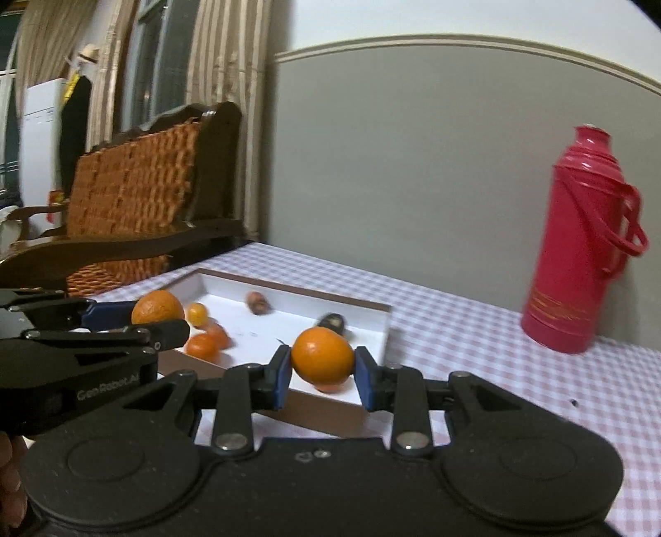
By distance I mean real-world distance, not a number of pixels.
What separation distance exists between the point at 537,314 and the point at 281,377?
1.584 feet

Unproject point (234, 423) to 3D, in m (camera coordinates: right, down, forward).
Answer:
(-0.020, 0.033, 0.063)

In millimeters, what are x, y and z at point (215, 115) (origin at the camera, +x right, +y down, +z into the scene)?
(-282, -424, 685)

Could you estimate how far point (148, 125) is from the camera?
1050 mm

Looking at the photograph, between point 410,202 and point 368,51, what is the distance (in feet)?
1.250

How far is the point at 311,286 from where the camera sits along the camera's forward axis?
22.92 inches

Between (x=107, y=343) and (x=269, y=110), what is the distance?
0.831 meters

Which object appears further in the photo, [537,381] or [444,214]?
[444,214]

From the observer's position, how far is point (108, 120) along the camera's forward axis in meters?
1.409

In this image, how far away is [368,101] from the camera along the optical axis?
61.4 cm

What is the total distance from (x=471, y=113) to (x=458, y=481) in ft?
2.126

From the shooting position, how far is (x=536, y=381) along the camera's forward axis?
320 millimetres

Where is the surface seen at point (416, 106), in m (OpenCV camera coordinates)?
(0.197, -0.367, 0.560)

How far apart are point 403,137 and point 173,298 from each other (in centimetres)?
58.0

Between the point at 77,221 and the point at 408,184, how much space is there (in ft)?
5.609

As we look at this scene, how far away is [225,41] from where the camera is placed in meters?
0.682

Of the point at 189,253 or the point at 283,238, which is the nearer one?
the point at 189,253

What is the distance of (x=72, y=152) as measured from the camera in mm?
1498

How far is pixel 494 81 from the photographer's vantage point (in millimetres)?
449

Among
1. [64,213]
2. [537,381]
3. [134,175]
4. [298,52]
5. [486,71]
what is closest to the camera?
[537,381]

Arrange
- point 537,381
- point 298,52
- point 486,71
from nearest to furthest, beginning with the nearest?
point 537,381 < point 486,71 < point 298,52

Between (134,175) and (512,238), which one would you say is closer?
(512,238)

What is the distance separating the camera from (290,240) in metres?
0.847
